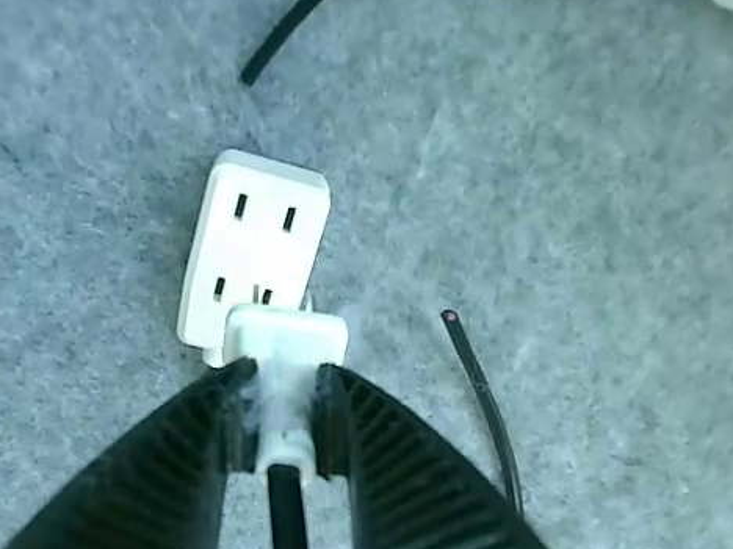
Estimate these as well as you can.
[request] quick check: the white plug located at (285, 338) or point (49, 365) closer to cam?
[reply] the white plug located at (285, 338)
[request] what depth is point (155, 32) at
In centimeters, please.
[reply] about 17.1 centimeters
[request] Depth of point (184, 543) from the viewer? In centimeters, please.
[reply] about 8.8 centimeters
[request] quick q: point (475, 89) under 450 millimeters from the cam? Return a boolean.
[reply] true
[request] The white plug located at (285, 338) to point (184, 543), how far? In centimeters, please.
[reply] about 5.1 centimeters
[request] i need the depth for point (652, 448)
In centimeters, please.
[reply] about 22.5 centimeters
